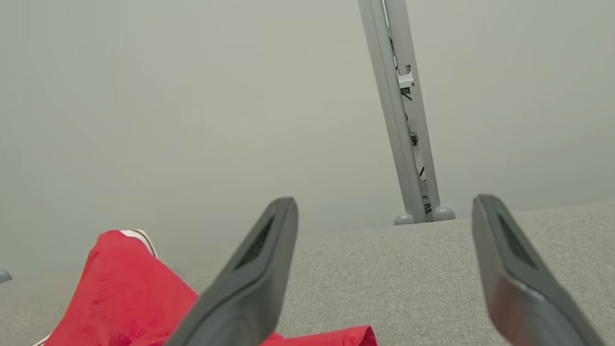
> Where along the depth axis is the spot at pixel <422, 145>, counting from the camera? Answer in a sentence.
It's about 0.718 meters away.
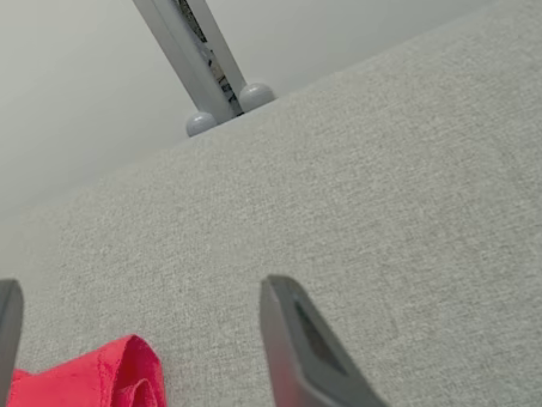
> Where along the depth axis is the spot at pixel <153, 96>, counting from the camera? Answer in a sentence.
It's about 0.693 meters away.
